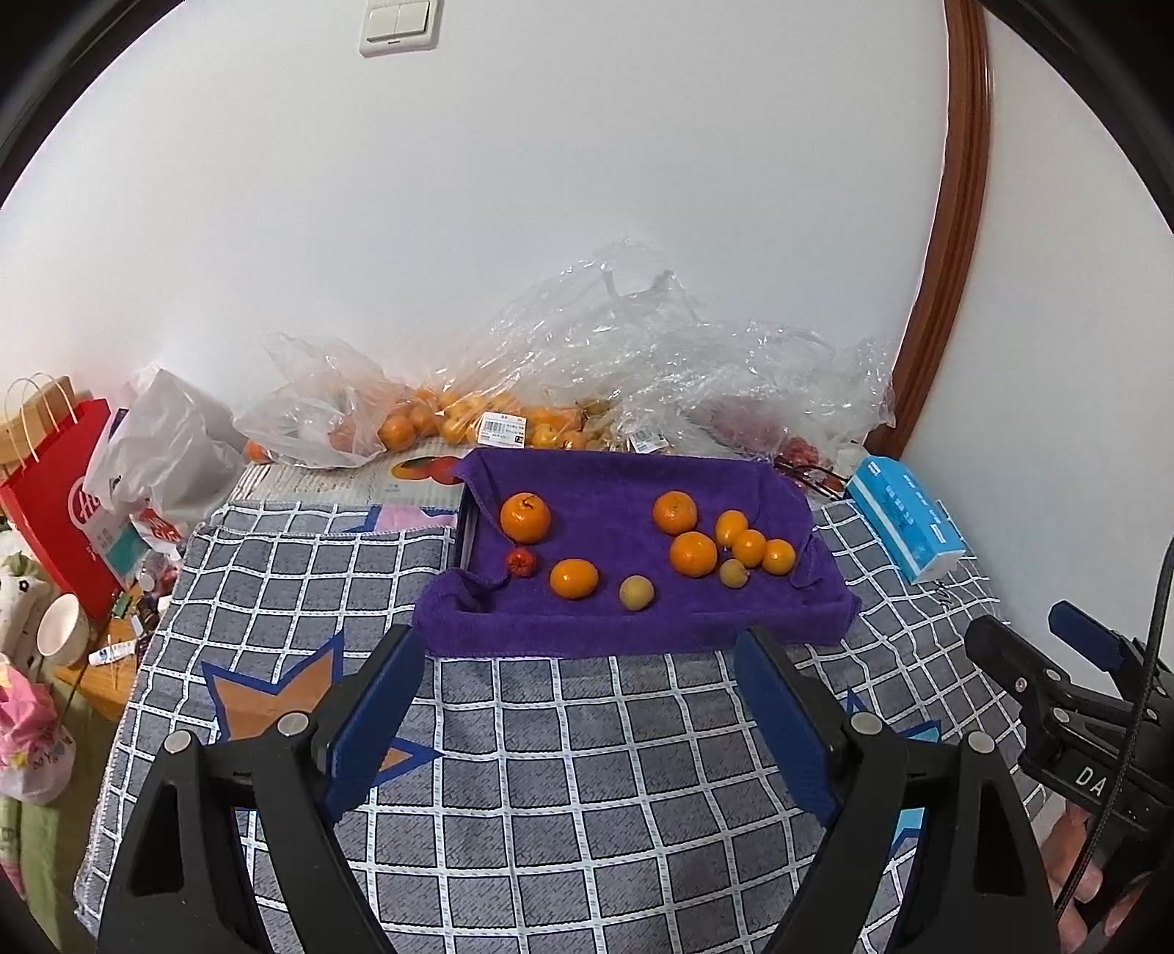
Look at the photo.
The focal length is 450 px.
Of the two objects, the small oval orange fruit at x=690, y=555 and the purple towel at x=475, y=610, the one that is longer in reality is the purple towel.
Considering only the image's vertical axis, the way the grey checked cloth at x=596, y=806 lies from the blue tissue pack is down.
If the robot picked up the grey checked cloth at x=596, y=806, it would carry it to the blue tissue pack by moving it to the right in the frame.
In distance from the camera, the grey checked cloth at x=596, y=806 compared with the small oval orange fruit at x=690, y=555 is closer.
